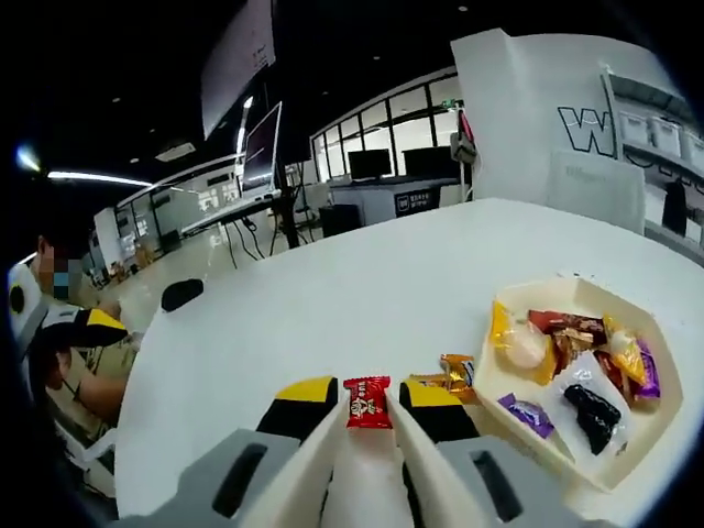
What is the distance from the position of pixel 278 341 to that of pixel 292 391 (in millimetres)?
146

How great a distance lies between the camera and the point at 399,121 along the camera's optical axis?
3.405 m

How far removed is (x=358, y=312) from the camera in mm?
250

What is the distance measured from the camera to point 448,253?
14.28 inches

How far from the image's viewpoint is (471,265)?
0.313 metres

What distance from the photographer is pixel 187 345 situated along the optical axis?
218 mm

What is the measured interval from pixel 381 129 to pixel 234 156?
3.573 metres

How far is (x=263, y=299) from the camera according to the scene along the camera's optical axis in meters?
0.306

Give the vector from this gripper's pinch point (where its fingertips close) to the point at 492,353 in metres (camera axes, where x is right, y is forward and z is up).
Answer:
(0.072, 0.002, 0.004)

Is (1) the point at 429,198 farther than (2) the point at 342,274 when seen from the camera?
Yes

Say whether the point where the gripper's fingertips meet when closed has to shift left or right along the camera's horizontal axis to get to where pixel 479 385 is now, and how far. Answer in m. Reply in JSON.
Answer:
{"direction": "right", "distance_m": 0.053}

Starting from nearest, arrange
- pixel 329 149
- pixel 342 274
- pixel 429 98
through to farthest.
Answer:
pixel 342 274 → pixel 429 98 → pixel 329 149

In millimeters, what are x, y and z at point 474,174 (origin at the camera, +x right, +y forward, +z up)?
(1186, 2152, 1105)

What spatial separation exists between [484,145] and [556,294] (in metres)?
2.464

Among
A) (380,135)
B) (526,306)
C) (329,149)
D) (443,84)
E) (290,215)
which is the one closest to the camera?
(526,306)

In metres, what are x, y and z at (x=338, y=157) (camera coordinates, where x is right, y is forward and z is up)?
(-0.639, 4.928, 2.776)

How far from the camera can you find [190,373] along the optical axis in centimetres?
17.6

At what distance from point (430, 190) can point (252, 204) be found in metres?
1.989

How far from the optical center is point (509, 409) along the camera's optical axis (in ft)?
0.320

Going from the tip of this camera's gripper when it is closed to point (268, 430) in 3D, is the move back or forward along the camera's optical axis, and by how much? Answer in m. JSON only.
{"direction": "back", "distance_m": 0.069}

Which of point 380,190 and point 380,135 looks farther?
point 380,135

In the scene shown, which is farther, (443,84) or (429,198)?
(443,84)

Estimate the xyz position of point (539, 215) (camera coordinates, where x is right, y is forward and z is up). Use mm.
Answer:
(540, 554, 189)

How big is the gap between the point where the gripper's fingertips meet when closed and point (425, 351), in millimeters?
68

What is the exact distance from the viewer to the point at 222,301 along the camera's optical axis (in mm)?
315

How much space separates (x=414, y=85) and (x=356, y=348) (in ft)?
13.468

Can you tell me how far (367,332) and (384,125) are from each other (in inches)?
178.27
